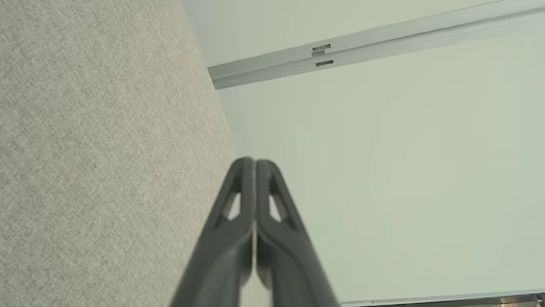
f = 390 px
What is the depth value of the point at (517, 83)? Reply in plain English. Seen from the camera, the point at (517, 83) lies at a depth of 785 millimeters.
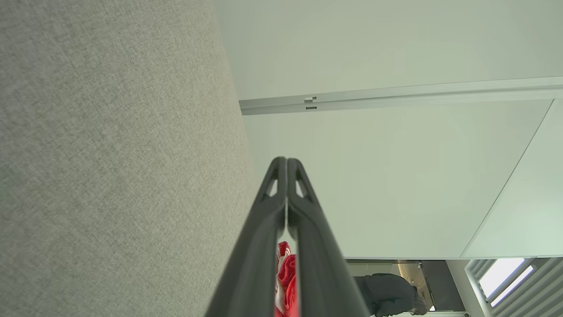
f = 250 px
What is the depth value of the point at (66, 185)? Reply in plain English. Seen from the camera, the point at (66, 185) lies at a depth of 123 millimeters.
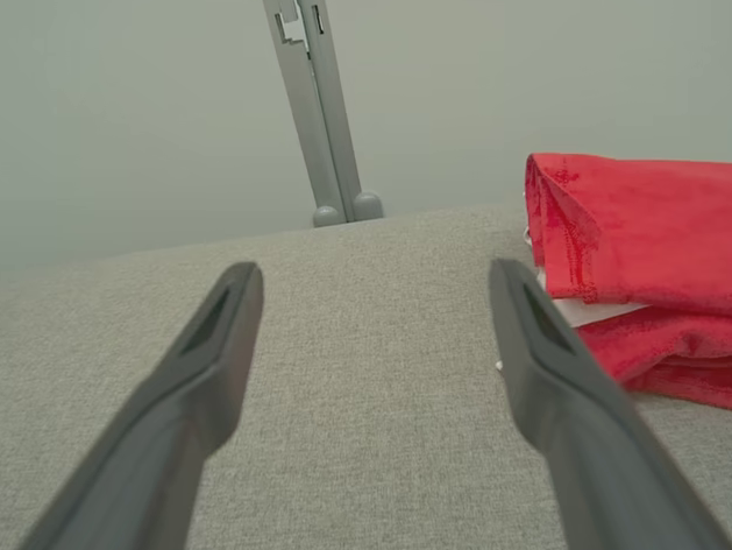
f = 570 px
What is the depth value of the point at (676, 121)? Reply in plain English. Seen from the camera, the point at (676, 121) lies at a depth of 736 millimeters.
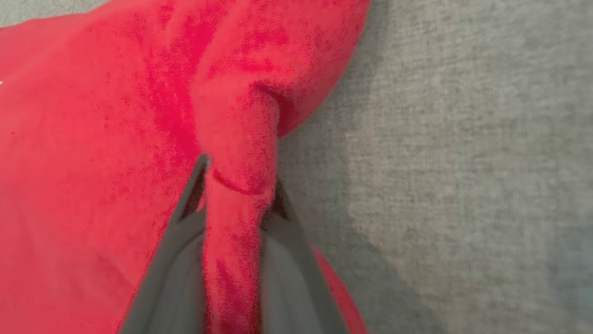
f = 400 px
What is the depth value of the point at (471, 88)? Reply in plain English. Seen from the camera, the point at (471, 88) lies at a depth of 90 millimeters.
